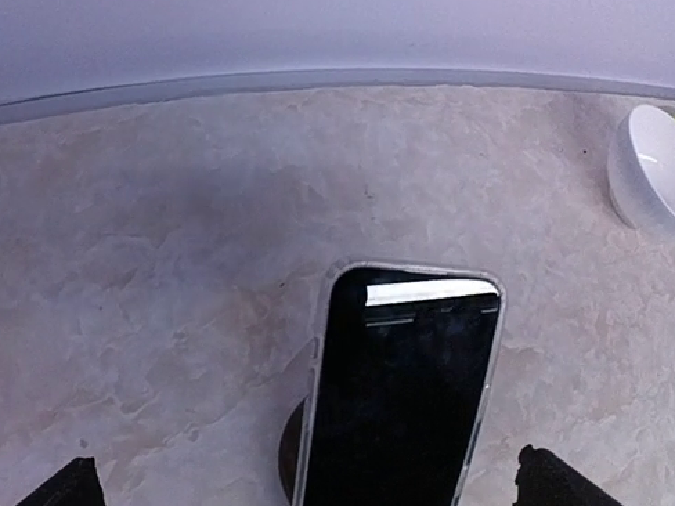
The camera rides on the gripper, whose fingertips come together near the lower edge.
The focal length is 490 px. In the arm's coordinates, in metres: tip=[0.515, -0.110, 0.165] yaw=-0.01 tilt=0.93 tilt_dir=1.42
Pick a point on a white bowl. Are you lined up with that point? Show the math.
White bowl: at (664, 183)
Going straight down, the gripper lands at: (255, 478)
Error right in the image ≈ 0.344 m
Error up in the image ≈ 0.202 m
Image right, in the arm's axes = (cos(yaw), sin(yaw)) = (cos(-0.01), sin(-0.01)) = (1.000, -0.010)
Image up, in the arm's axes = (-sin(yaw), cos(yaw)) = (0.010, 1.000)
Move = error right × image right + error up × image up = 0.344 × (1.000, -0.010) + 0.202 × (0.010, 1.000) = (0.346, 0.199) m
Goal = tip + move = (0.515, -0.110) + (0.346, 0.199) = (0.861, 0.089) m
Distance to move = √(0.346² + 0.199²) = 0.399 m
Lined up (within 0.02 m)? 0.399 ≥ 0.02, so no
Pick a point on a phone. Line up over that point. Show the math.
Phone: at (403, 368)
Going straight down, the gripper lands at: (255, 478)
Error right in the image ≈ 0.050 m
Error up in the image ≈ 0.041 m
Image right, in the arm's axes = (cos(yaw), sin(yaw)) = (cos(-0.01), sin(-0.01)) = (1.000, -0.010)
Image up, in the arm's axes = (-sin(yaw), cos(yaw)) = (0.010, 1.000)
Move = error right × image right + error up × image up = 0.050 × (1.000, -0.010) + 0.041 × (0.010, 1.000) = (0.050, 0.041) m
Goal = tip + move = (0.515, -0.110) + (0.050, 0.041) = (0.565, -0.069) m
Distance to move = √(0.050² + 0.041²) = 0.065 m
Lined up to begin with (within 0.02 m)? 0.065 ≥ 0.02, so no
